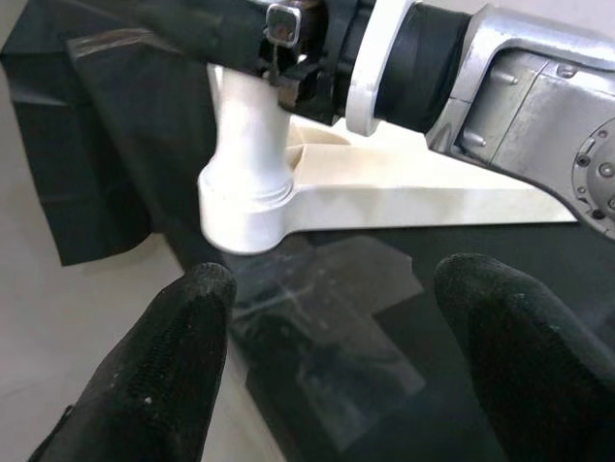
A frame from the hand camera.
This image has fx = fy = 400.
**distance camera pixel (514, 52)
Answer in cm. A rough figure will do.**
13 centimeters

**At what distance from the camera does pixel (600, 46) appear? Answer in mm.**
119 millimeters

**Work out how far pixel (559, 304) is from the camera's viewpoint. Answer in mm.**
69 millimeters

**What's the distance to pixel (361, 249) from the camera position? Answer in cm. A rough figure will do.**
27 centimeters

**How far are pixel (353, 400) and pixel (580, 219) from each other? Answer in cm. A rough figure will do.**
12 centimeters

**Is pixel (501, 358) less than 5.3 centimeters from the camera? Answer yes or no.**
no

